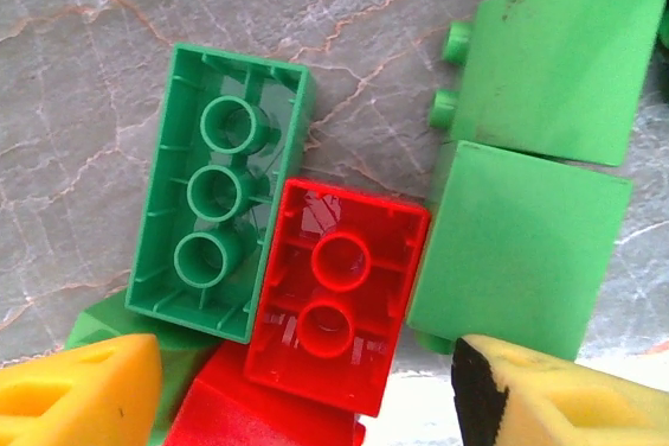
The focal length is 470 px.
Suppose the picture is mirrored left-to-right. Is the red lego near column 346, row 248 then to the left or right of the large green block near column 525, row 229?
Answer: right
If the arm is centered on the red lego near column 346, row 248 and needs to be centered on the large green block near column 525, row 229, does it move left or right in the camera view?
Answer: right
